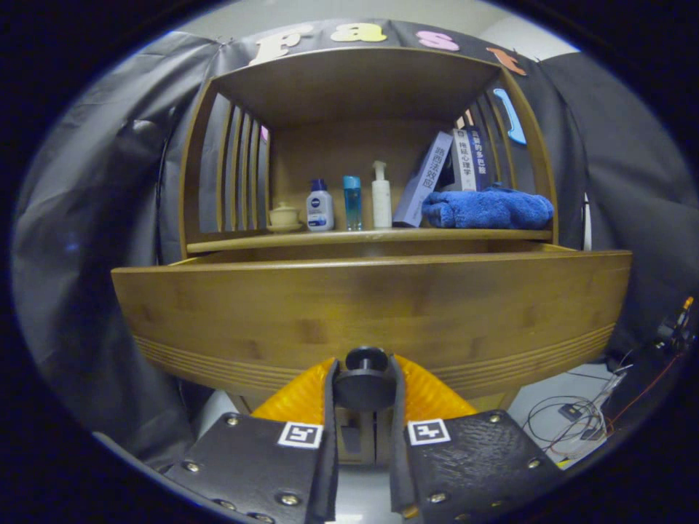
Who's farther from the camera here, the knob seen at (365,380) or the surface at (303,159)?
the surface at (303,159)
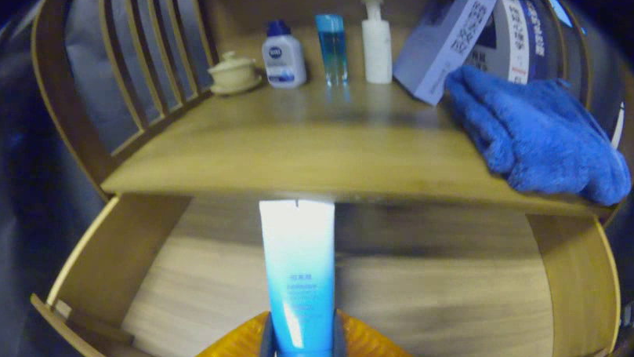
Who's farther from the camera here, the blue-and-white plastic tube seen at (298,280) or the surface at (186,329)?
the surface at (186,329)
